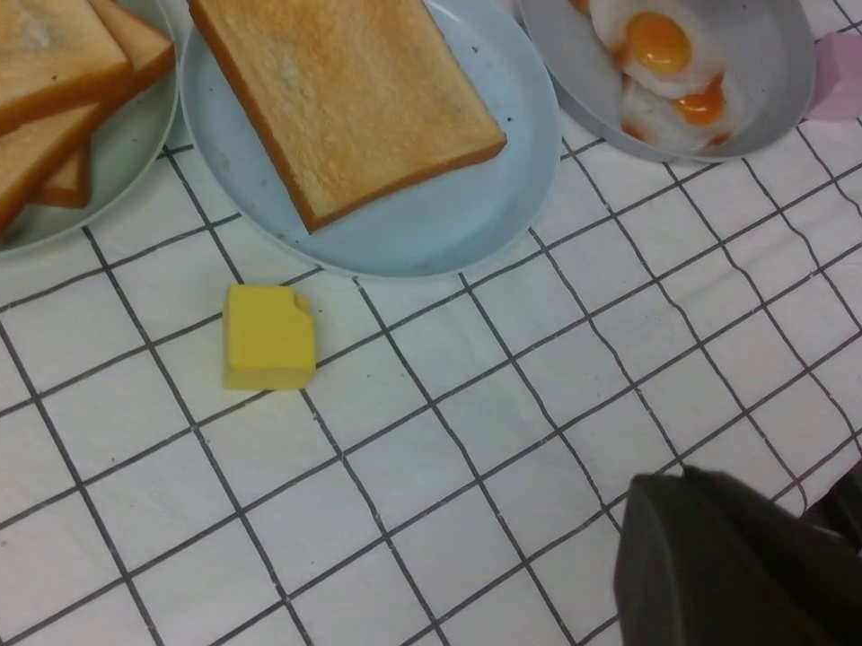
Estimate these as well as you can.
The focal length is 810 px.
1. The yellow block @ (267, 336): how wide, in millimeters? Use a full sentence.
The yellow block @ (267, 336) is roughly 36 mm across.
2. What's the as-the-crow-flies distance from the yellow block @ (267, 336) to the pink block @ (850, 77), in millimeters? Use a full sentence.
The real-world distance between the yellow block @ (267, 336) and the pink block @ (850, 77) is approximately 365 mm.
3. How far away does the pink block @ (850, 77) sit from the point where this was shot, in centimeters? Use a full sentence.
The pink block @ (850, 77) has a depth from the camera of 45.2 cm.
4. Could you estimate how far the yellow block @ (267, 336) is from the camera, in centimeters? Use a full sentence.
Looking through the camera, the yellow block @ (267, 336) is about 32.0 cm away.
